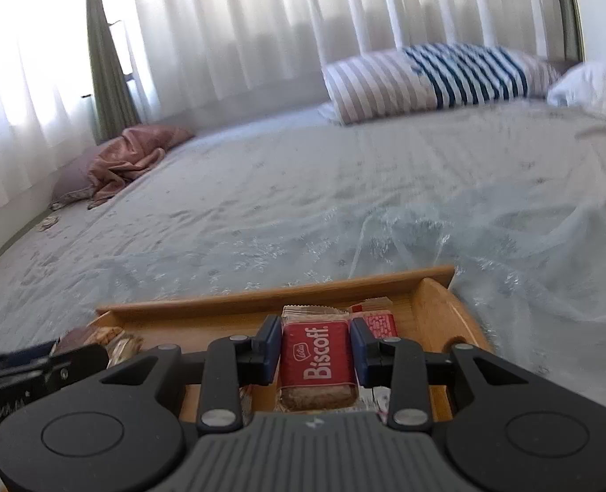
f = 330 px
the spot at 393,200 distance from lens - 0.447 metres
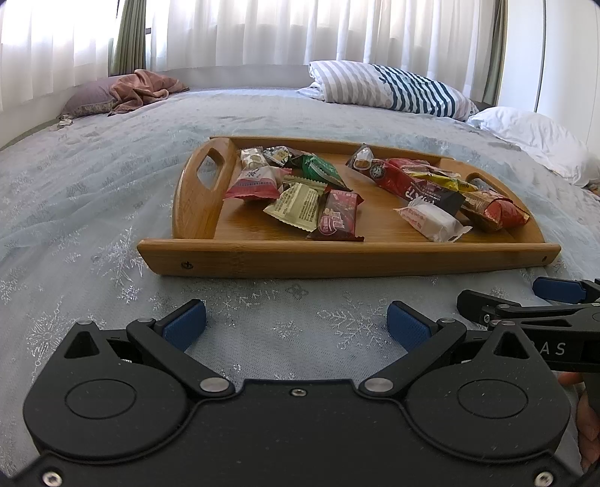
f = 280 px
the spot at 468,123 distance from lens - 1.150 metres
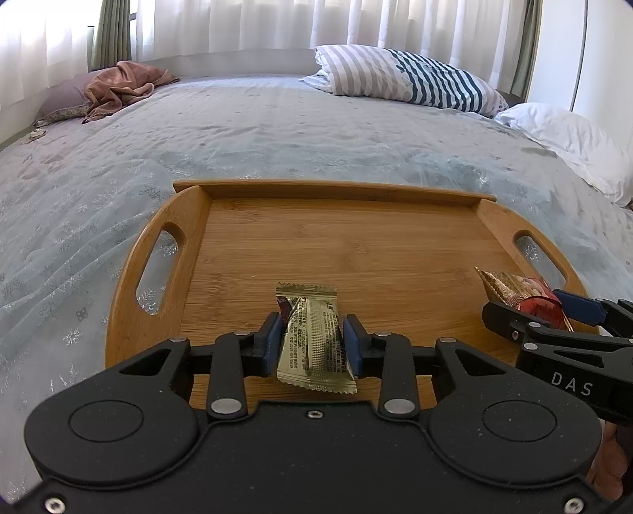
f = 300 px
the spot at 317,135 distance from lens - 0.497 metres
